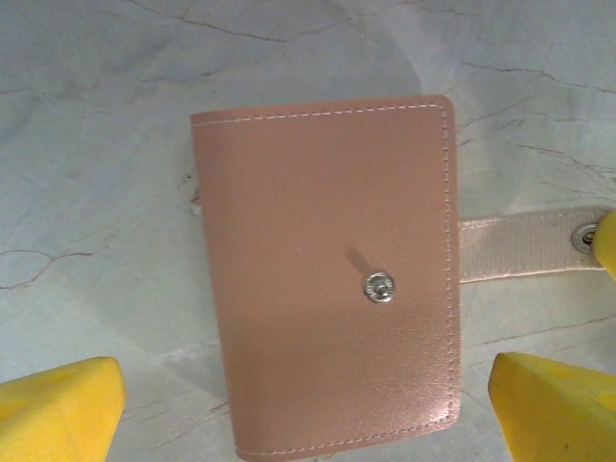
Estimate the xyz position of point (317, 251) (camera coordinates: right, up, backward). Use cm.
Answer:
(0.4, -0.5, -10.5)

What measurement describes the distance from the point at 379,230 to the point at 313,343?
3.8cm

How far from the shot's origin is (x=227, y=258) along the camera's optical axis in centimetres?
10.2

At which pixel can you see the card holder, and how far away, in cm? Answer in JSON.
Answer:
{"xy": [322, 274], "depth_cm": 10.7}

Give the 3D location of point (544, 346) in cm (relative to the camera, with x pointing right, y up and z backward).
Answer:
(9.1, -4.3, -14.0)

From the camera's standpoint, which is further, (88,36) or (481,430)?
(481,430)

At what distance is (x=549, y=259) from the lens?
0.13 m

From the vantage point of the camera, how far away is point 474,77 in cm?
12.1

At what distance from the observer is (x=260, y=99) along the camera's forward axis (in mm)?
115

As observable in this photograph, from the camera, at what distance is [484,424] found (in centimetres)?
14.3

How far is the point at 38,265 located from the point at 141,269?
0.03 m

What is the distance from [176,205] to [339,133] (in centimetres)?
5.5

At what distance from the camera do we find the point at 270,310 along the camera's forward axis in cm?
10.7

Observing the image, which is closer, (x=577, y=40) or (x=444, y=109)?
(x=444, y=109)

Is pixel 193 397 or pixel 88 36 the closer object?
pixel 88 36

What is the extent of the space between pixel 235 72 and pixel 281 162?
0.116ft

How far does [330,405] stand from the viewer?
0.11 m

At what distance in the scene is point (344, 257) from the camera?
10.6 cm
